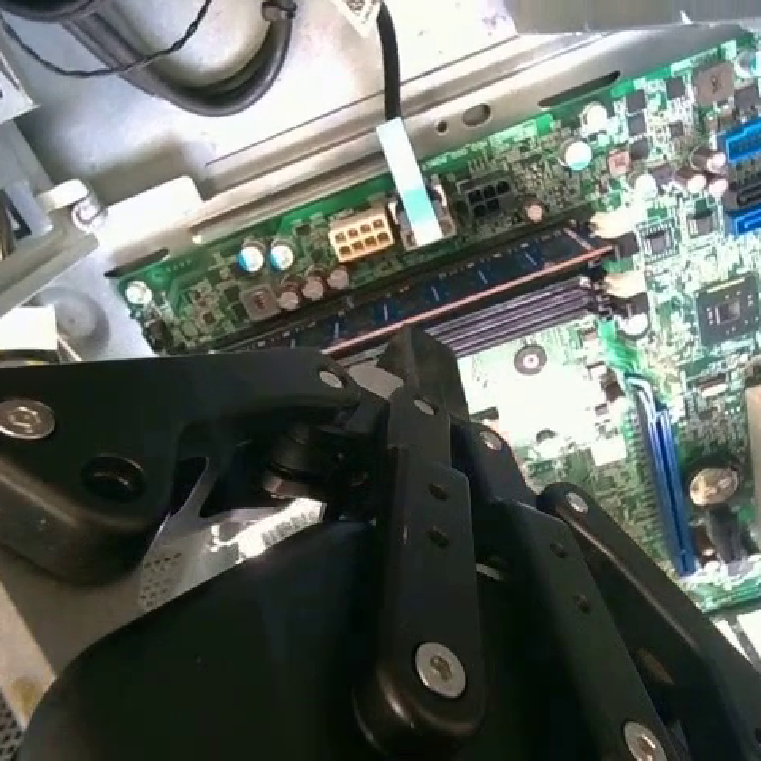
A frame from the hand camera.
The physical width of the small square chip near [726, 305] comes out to 2 centimetres.
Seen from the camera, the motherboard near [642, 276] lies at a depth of 20 centimetres.
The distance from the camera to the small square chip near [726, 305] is 22 centimetres.
